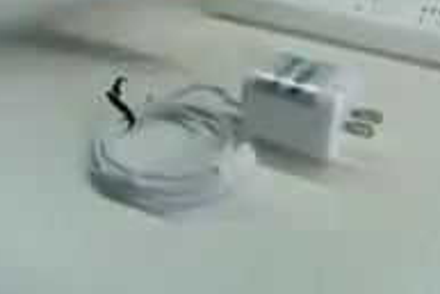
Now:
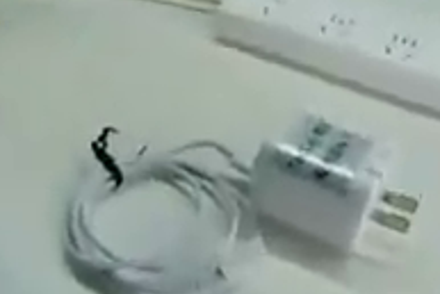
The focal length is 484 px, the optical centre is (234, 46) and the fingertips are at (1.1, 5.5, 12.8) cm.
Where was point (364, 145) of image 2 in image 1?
[331, 69]
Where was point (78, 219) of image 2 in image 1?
[99, 148]
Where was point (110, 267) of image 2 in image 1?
[127, 178]
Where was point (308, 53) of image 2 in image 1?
[291, 18]
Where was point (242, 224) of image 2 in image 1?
[236, 143]
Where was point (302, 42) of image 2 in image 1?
[284, 9]
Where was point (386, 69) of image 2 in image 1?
[360, 25]
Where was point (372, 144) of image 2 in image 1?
[338, 69]
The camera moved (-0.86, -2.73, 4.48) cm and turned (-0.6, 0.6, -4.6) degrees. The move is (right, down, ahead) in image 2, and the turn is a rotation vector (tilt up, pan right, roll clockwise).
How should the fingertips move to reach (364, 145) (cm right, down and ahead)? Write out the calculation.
In image 1: (331, 69)
Lens distortion: small
Without the rotation = (331, 69) rotated by (0.6, -0.6, 4.6) degrees = (324, 71)
Parallax in y = 71 − 145 = -74 px
Pixels from centre = 71 − 46 = 25 px
Depth = (focal length × move down − pixels from centre × move ahead) ÷ parallax = (484 × (-2.73) − 25 × 4.48) ÷ (-74) = (-1321.32 − 112) ÷ (-74) = -1433.32 ÷ (-74) = 19.4 cm
Right of the camera ≈ 5.4 cm
Down from the camera ≈ 4.1 cm
Offset = (right, down, depth) − fingertips = (5.4, 4.1, 19.4) − (1.1, 5.5, 12.8) = (4.3, -1.4, 6.6) cm
If I closed now, would that point be between the fingertips? no
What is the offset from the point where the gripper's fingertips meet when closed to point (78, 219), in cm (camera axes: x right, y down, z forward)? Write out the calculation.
In image 1: (99, 148)
Lens distortion: too large to triangulate
Depth by eye ≈ 17.7 cm
Right of the camera ≈ -6.2 cm
Down from the camera ≈ 6.9 cm
Offset = (right, down, depth) − fingertips = (-6.2, 6.9, 17.7) − (1.1, 5.5, 12.8) = (-7.3, 1.4, 4.9) cm
If I closed now, would that point be between the fingertips? no
